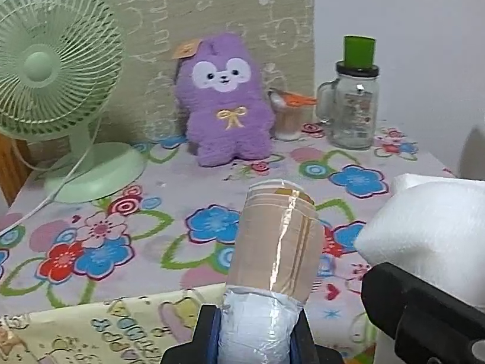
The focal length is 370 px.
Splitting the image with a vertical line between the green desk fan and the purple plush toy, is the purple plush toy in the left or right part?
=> right
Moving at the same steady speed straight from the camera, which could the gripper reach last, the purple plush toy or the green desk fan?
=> the purple plush toy
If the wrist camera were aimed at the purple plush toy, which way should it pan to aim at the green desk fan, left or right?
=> left
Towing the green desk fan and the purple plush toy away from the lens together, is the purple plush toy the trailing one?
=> no
